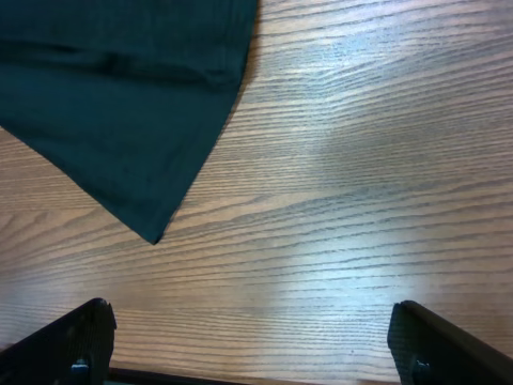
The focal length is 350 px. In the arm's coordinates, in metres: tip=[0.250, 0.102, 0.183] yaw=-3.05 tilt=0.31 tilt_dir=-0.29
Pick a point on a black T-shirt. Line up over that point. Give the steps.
Black T-shirt: pixel (103, 76)
Going straight down, the gripper lands at: (322, 162)
Offset right in the image ~ -0.199 m
Offset up in the image ~ 0.063 m
Image right, in the arm's axes = (cos(yaw), sin(yaw)) = (cos(-3.05), sin(-3.05)) = (-0.996, -0.091)
Image up, in the arm's axes = (-sin(yaw), cos(yaw)) = (0.091, -0.996)
Move = offset right * image right + offset up * image up = -0.199 * (-0.996, -0.091) + 0.063 * (0.091, -0.996) = (0.204, -0.045) m
Target = tip + move = (0.250, 0.102) + (0.204, -0.045) = (0.454, 0.057) m
Distance to move = sqrt(0.204**2 + (-0.045)**2) = 0.209 m
Lined up before the move (within 0.02 m)? 0.209 >= 0.02, so no
